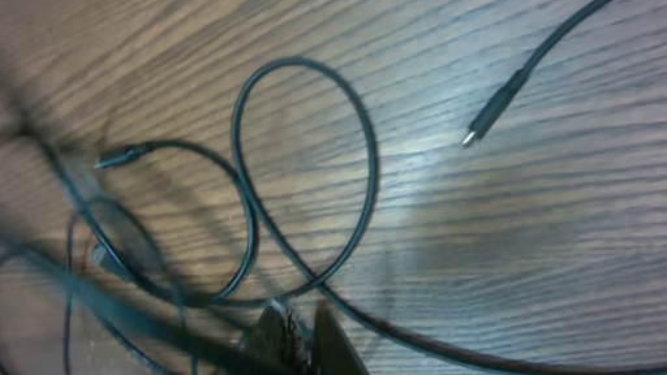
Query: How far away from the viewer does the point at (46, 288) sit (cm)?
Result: 30.1
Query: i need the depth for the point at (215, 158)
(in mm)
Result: 249
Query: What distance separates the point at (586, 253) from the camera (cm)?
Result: 19.6
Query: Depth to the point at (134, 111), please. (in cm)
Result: 26.4
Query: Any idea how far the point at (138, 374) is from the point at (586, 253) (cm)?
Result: 27.6
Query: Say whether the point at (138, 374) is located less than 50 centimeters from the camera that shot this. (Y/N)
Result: Y
